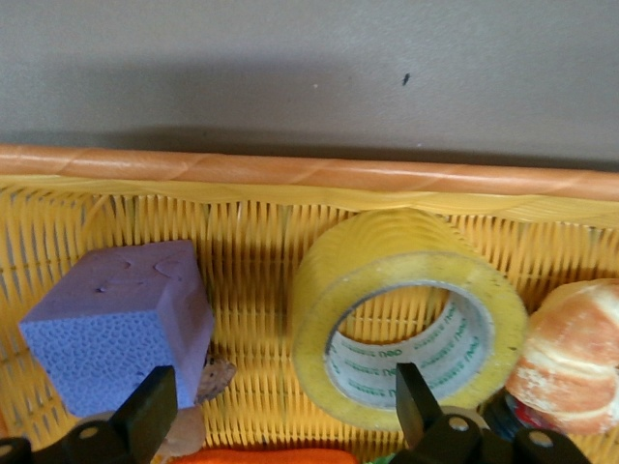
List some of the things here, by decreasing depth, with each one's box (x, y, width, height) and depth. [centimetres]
yellow wicker basket: [0, 146, 619, 314]; 20.4 cm
yellow tape roll: [291, 210, 236, 220]; 19.3 cm
bread roll: [506, 278, 113, 156]; 19.1 cm
purple foam block: [20, 241, 194, 176]; 15.2 cm

